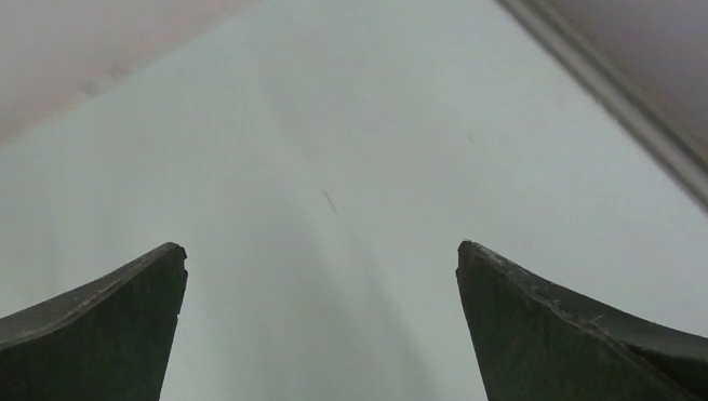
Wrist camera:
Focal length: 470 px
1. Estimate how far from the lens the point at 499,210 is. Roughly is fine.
0.39m
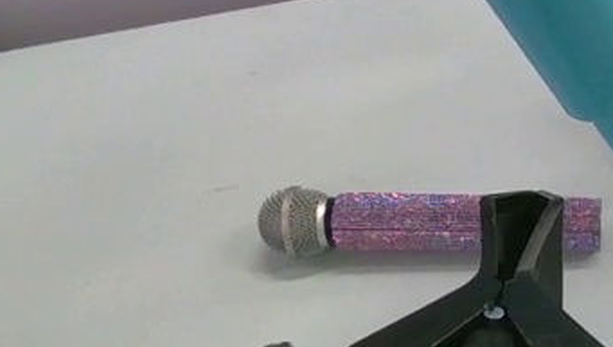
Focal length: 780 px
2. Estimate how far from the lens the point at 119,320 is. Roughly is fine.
0.59m
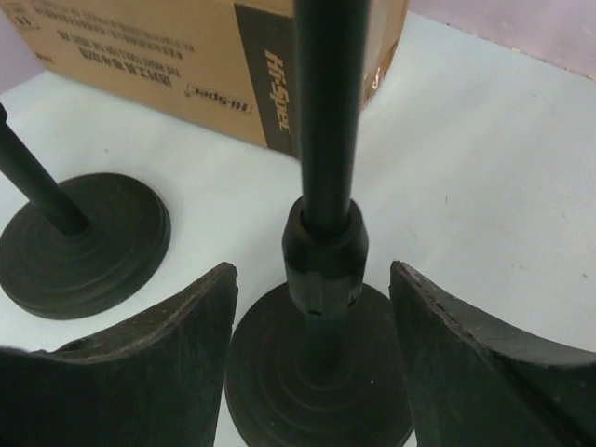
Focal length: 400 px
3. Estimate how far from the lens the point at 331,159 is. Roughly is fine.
0.08m
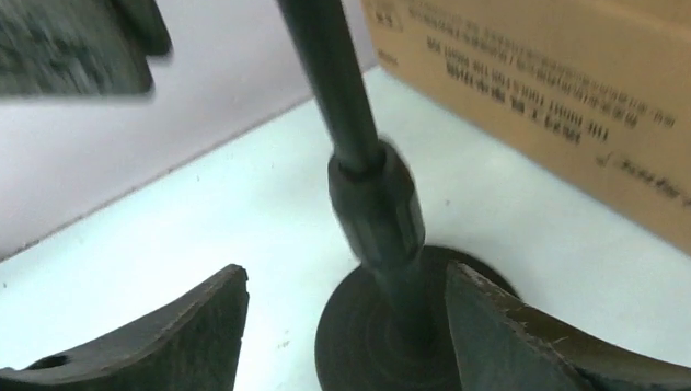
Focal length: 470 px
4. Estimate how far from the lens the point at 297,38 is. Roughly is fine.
0.09m
